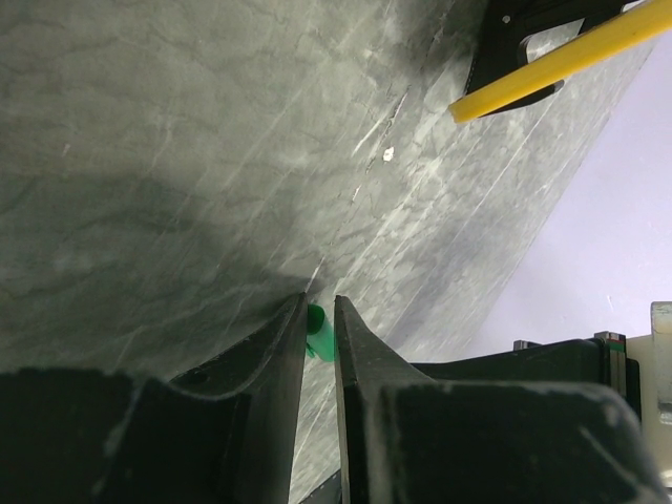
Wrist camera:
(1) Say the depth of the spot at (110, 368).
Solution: 97 millimeters
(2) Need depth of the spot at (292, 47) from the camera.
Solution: 90 millimeters
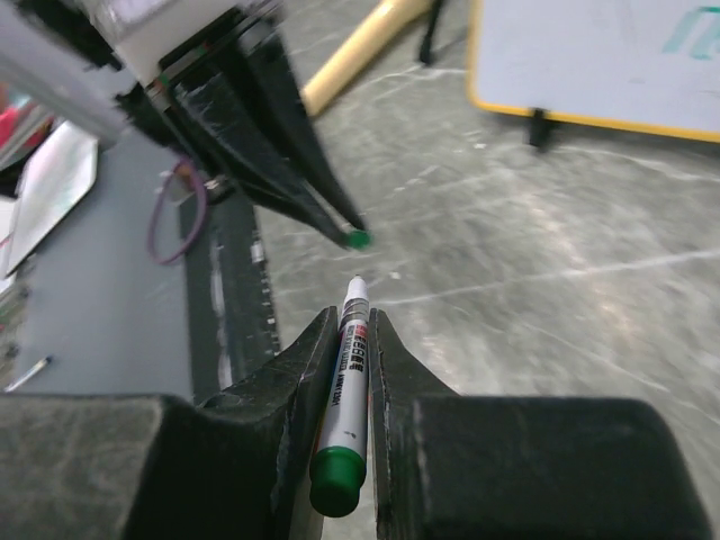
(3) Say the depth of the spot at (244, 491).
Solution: 56 millimeters
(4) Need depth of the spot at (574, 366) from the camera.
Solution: 292 millimeters
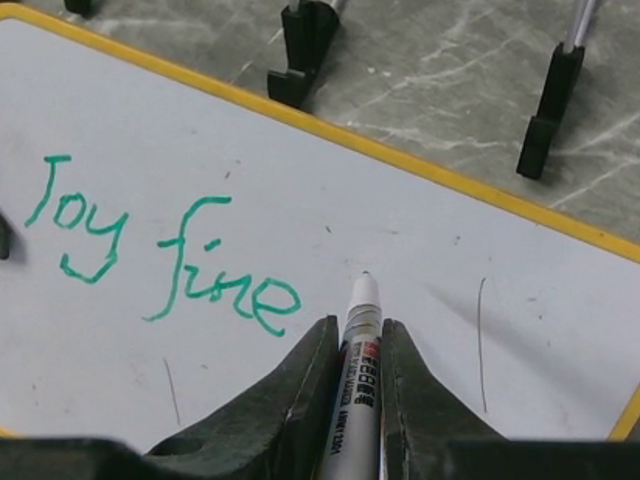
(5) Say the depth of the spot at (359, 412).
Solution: 107 millimeters
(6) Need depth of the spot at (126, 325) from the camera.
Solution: 280 millimeters
